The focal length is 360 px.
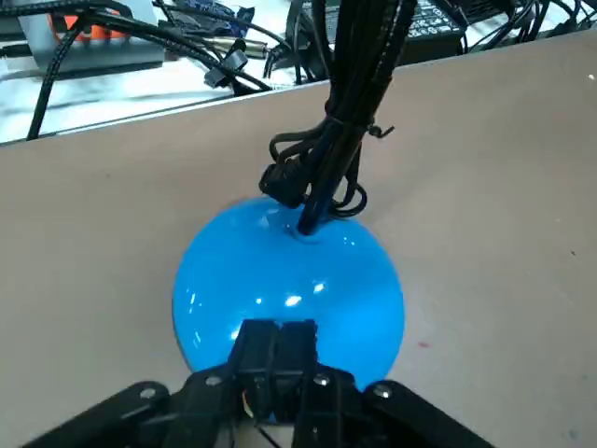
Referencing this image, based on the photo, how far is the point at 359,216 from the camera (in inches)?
10.53

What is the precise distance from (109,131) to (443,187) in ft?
0.86

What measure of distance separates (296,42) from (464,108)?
180mm

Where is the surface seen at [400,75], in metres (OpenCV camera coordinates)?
(0.102, -0.157, 0.369)

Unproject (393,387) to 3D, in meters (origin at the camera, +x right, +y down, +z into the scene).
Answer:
(0.025, 0.043, 0.097)

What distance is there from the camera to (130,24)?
23.7 centimetres

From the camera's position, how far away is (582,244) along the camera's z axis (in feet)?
0.99

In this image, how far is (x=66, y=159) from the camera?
0.24 meters

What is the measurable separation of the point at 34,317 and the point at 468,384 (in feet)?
0.82

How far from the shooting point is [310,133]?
6.79 inches

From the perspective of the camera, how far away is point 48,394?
17.3cm

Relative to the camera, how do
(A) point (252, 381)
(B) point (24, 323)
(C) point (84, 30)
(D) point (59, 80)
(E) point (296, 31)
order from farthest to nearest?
1. (E) point (296, 31)
2. (D) point (59, 80)
3. (C) point (84, 30)
4. (B) point (24, 323)
5. (A) point (252, 381)

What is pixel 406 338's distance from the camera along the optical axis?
0.23m

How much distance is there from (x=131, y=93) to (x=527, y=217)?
1.135 ft

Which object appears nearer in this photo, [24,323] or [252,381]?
[252,381]

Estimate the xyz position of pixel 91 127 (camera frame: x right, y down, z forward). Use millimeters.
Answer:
(-151, -73, 258)

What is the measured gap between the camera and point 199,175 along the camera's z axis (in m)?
0.26

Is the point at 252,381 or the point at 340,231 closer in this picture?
the point at 252,381

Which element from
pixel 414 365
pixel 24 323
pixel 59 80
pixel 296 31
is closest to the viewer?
pixel 24 323

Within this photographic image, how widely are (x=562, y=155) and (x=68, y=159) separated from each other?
435mm

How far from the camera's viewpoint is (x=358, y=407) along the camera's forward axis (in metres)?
0.10

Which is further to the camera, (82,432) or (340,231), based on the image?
(340,231)

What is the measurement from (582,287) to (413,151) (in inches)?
6.67
